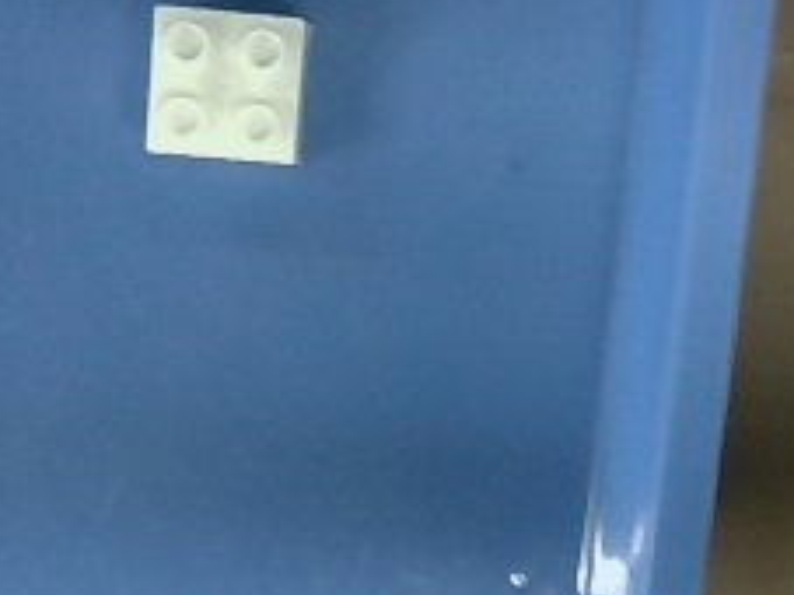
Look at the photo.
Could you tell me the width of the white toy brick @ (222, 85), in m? 0.033
